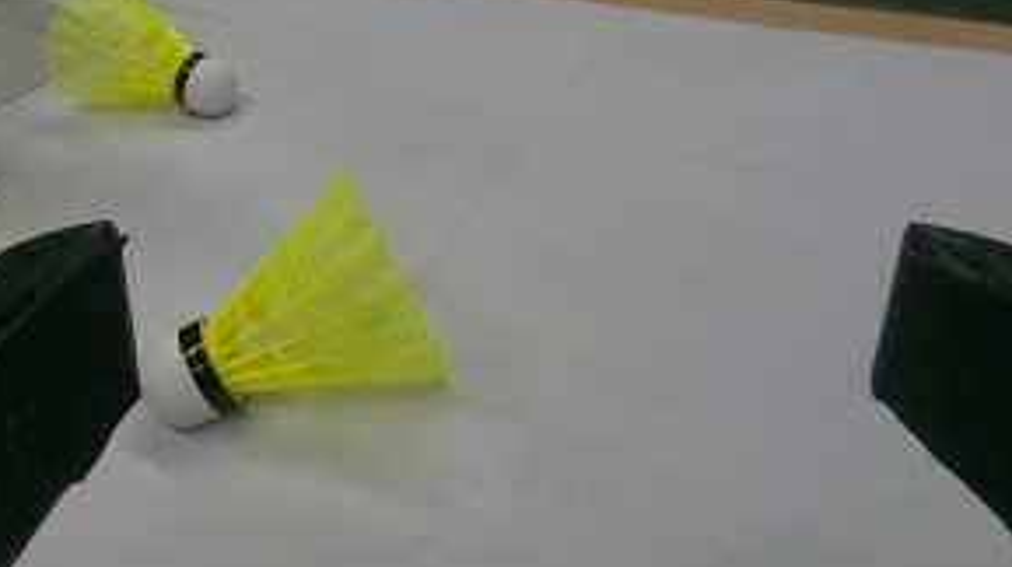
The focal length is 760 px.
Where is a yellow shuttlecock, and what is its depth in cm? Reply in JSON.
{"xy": [117, 57], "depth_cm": 34.2}
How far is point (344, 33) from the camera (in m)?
0.428
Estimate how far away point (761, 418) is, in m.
0.209
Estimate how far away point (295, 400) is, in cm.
21.9
